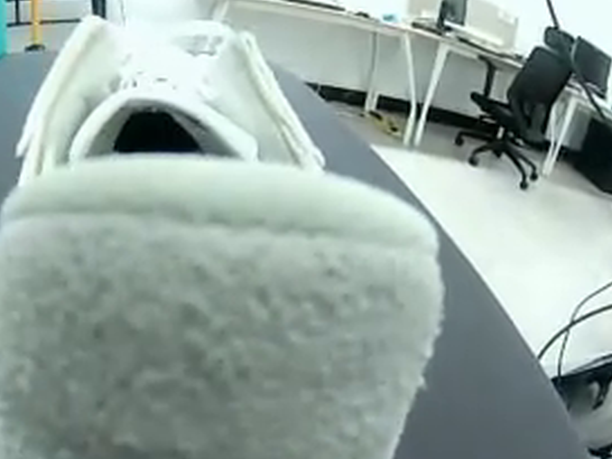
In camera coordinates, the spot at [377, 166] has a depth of 0.38 metres.
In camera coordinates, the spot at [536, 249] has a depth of 2.24 metres.
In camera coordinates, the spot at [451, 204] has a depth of 2.36 metres.
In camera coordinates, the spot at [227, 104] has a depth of 0.11 metres.
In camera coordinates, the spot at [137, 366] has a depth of 0.05 metres.
